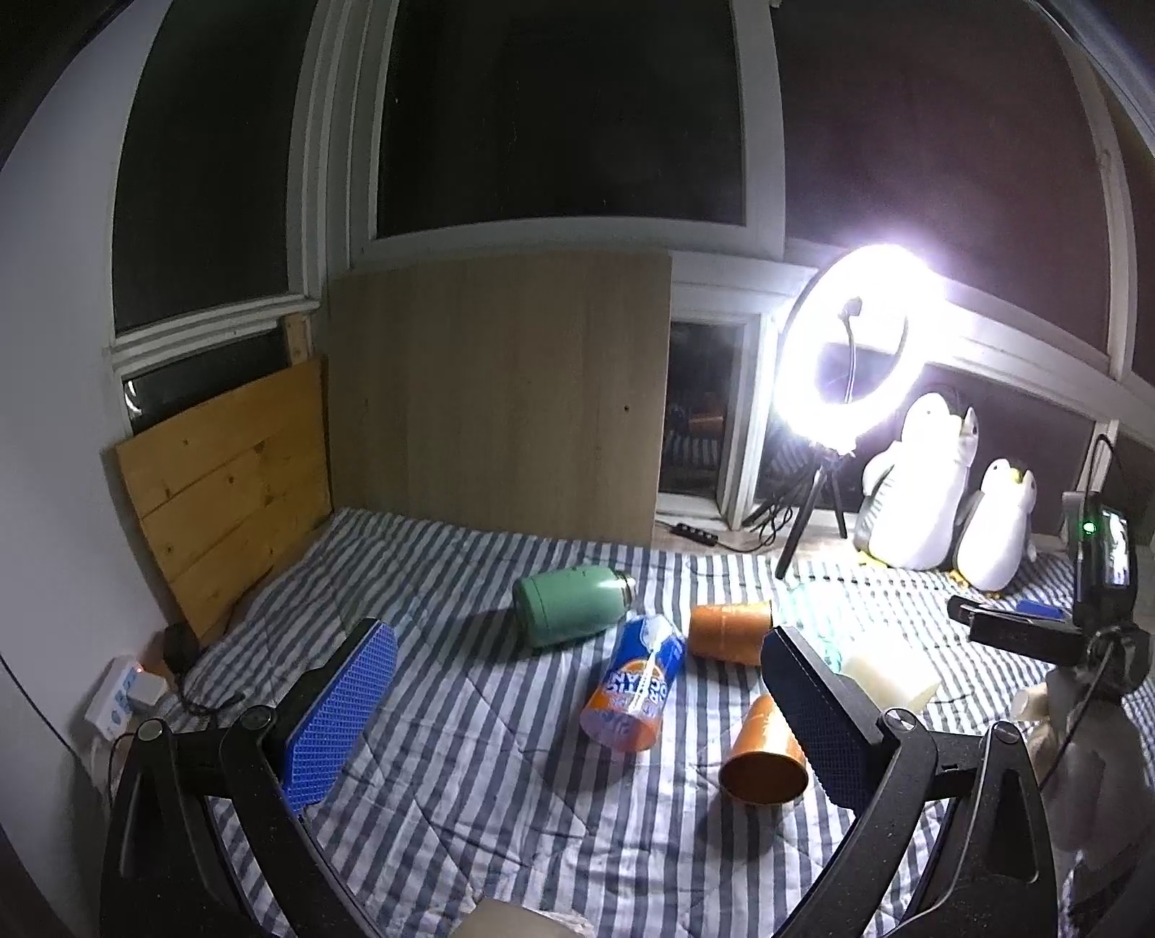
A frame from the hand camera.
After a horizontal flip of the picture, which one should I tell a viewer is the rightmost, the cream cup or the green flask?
the green flask
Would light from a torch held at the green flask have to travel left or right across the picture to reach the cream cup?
right
